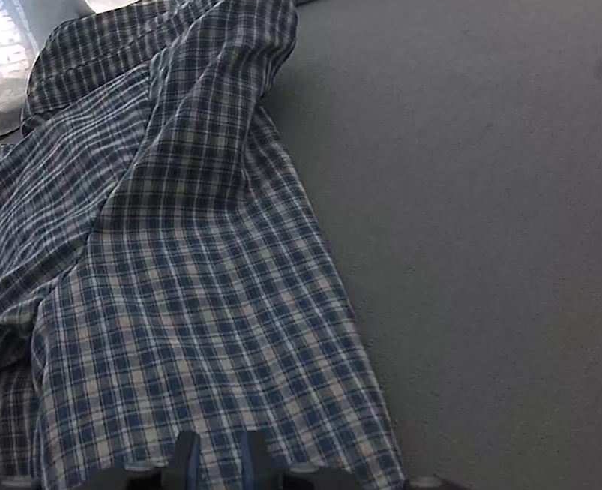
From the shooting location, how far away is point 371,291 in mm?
249

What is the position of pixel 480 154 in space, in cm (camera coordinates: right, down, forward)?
(9.6, -4.9, 28.3)

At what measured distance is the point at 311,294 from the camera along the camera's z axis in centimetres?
24.2

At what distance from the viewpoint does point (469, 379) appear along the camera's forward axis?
0.690ft

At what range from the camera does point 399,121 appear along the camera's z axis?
1.036ft

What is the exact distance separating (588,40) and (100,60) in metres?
0.355

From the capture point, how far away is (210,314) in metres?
0.238

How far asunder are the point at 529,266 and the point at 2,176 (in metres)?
0.320

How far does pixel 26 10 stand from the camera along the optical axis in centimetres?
40.6

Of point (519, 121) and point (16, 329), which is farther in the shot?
point (519, 121)

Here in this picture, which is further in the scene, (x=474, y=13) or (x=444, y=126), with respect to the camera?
(x=474, y=13)

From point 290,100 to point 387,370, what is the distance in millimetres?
202

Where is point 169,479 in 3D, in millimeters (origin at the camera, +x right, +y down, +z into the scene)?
(-24, 45, 98)

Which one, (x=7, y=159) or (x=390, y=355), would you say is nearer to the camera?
(x=390, y=355)

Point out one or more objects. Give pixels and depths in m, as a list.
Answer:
- grey tabletop (586,235): 0.235 m

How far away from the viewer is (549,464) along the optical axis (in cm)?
18.0

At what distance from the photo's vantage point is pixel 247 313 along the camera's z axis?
0.241m

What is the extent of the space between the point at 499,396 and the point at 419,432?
35mm
